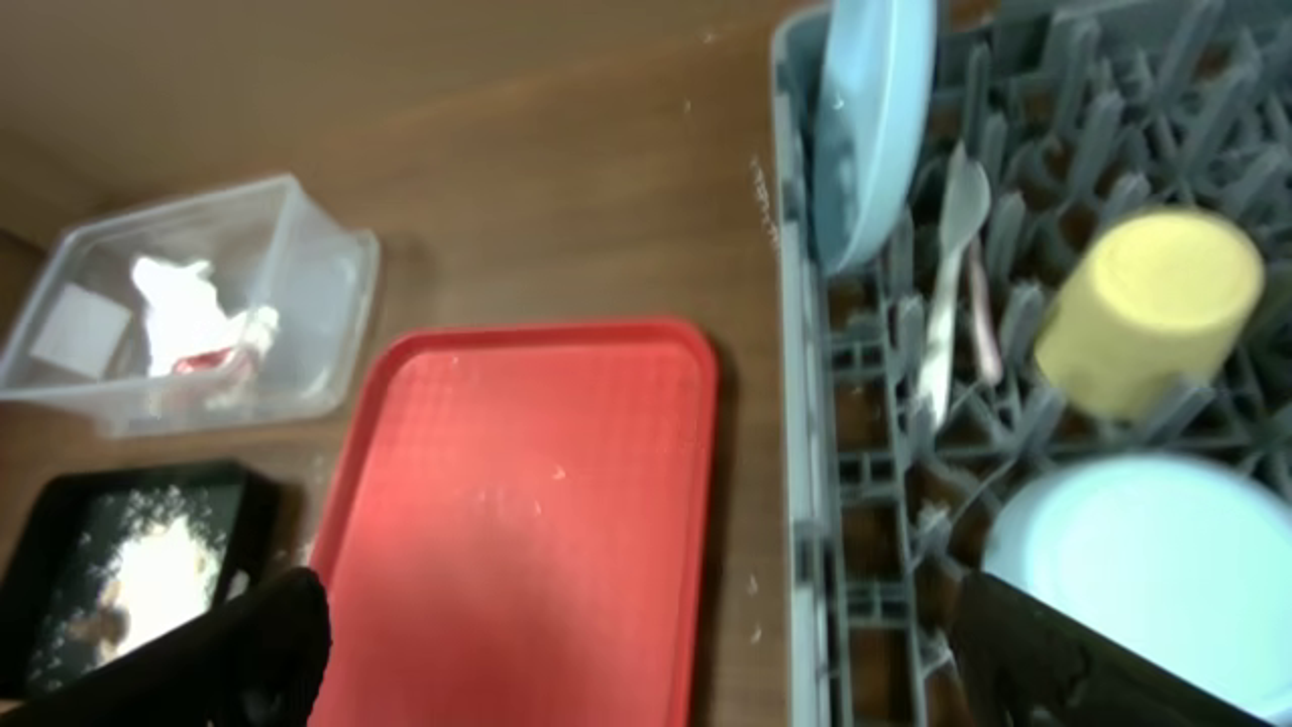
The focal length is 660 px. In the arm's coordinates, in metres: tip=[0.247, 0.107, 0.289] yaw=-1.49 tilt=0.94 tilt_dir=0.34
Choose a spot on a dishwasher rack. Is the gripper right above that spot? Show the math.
Dishwasher rack: pixel (1115, 99)
Spot straight below the gripper: (806, 659)
Gap right in the image ≈ 0.178 m
Gap up in the image ≈ 0.250 m
Image right, in the arm's axes = (cos(yaw), sin(yaw)) = (cos(-1.49), sin(-1.49)) = (0.081, -0.997)
Image up, in the arm's axes = (-sin(yaw), cos(yaw)) = (0.997, 0.081)
Move = gap right * image right + gap up * image up = 0.178 * (0.081, -0.997) + 0.250 * (0.997, 0.081) = (0.264, -0.157) m
Goal = tip + move = (0.247, 0.107) + (0.264, -0.157) = (0.511, -0.050) m
Distance to move = sqrt(0.264^2 + (-0.157)^2) = 0.307 m
Lined up (within 0.02 m)? 0.307 >= 0.02, so no
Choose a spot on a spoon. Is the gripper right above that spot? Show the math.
Spoon: pixel (965, 198)
Spot straight below the gripper: (806, 659)
Gap right in the image ≈ 0.111 m
Gap up in the image ≈ 0.238 m
Image right, in the arm's axes = (cos(yaw), sin(yaw)) = (cos(-1.49), sin(-1.49)) = (0.081, -0.997)
Image up, in the arm's axes = (-sin(yaw), cos(yaw)) = (0.997, 0.081)
Move = gap right * image right + gap up * image up = 0.111 * (0.081, -0.997) + 0.238 * (0.997, 0.081) = (0.246, -0.091) m
Goal = tip + move = (0.247, 0.107) + (0.246, -0.091) = (0.493, 0.016) m
Distance to move = sqrt(0.246^2 + (-0.091)^2) = 0.262 m
Lined up (within 0.02 m)? 0.262 >= 0.02, so no
